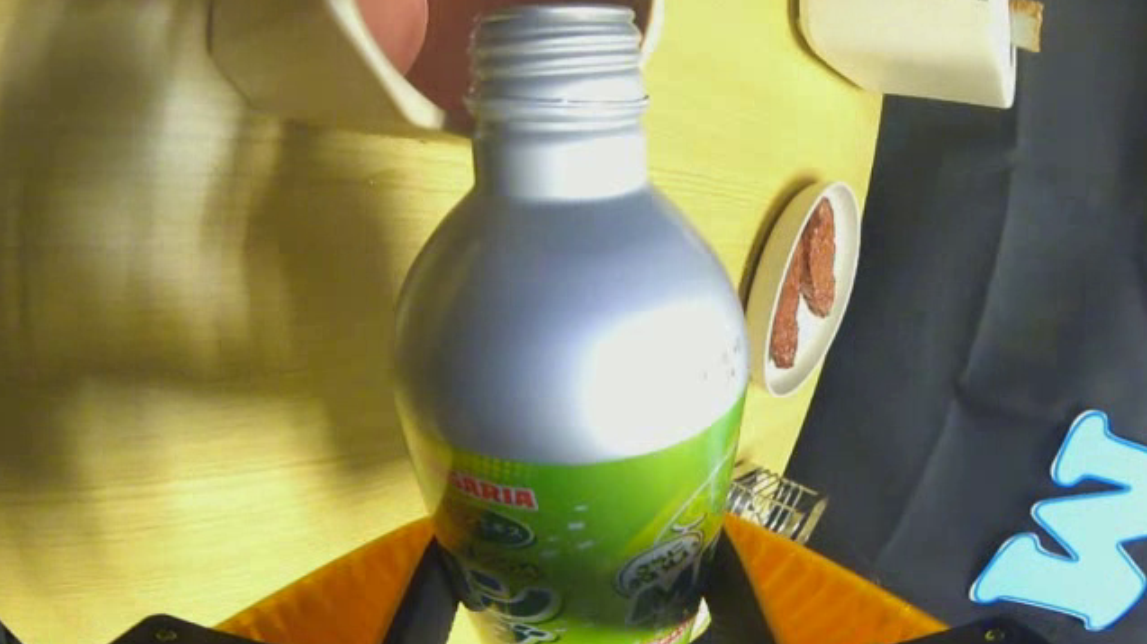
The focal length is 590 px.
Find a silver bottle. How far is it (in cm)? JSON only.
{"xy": [571, 360], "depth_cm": 8.2}
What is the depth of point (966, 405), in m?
0.600
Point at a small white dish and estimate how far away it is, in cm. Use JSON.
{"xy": [778, 378], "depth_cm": 49.5}
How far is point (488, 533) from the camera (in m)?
0.097
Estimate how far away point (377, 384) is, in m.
0.256
